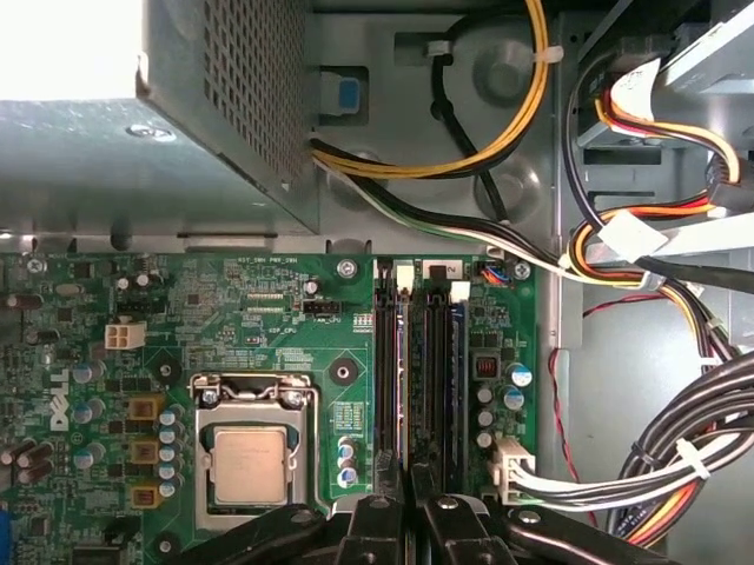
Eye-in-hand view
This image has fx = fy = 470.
Prompt: Planning a pinch grasp on the processor at pixel (250,463): how wide is it?
Response: 3.2 cm.

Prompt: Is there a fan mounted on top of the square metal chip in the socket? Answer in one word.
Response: No

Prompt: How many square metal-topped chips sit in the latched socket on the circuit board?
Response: Just one

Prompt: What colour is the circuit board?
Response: Green

